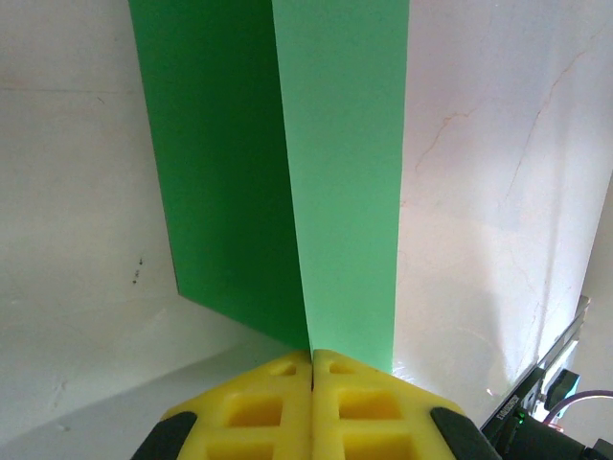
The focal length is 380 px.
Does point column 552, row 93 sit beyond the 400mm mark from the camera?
no

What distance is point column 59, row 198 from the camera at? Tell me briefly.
It's roughly 80mm from the lens.

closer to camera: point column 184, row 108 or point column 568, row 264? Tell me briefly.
It's point column 184, row 108.

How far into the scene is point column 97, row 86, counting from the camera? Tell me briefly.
About 79mm from the camera.

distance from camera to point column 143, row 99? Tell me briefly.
Roughly 86mm.

